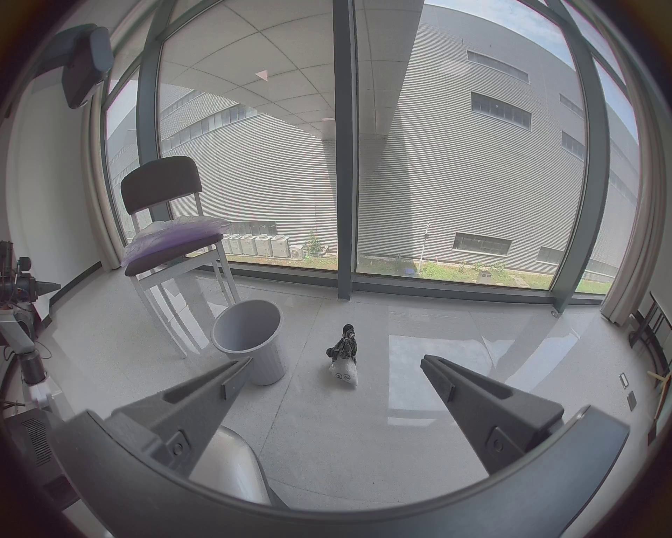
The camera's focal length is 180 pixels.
Point (478, 340) has a depth from the camera of 25.3 inches.
The depth of point (211, 174) is 35.7 inches.
The camera depth at point (478, 252) is 31.7 inches.
Relative to the camera, point (474, 333) sits at a depth of 26.8 inches.
Of point (300, 162) and point (441, 165), the one with the larger depth is point (300, 162).
